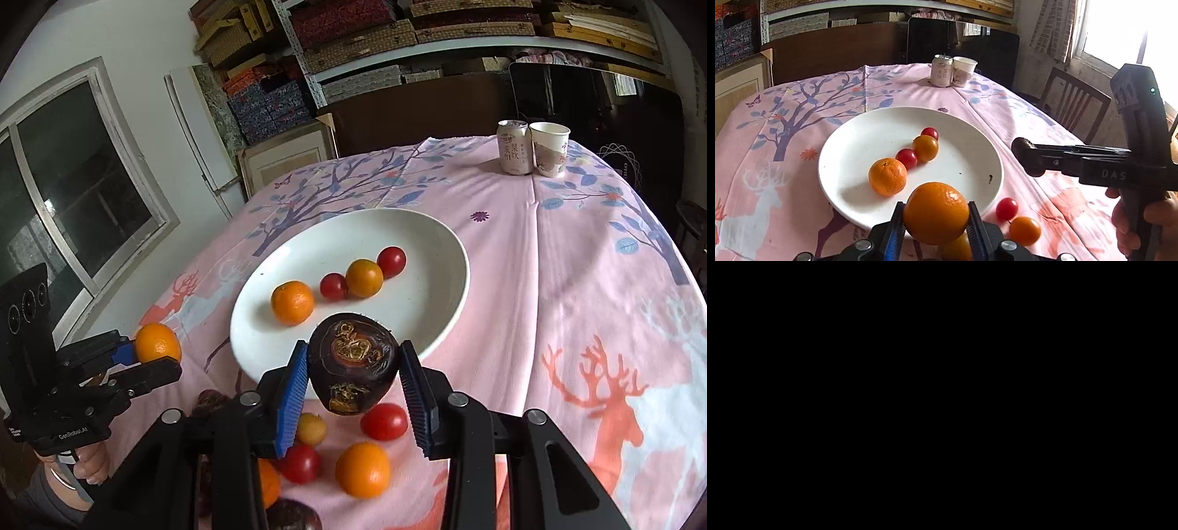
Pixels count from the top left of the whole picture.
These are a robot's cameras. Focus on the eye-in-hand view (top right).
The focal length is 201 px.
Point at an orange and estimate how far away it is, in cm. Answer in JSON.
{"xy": [936, 212], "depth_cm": 10.0}
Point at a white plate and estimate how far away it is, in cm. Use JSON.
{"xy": [846, 142], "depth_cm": 29.2}
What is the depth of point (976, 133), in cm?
33.7
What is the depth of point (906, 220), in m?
0.103
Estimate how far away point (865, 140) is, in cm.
31.6
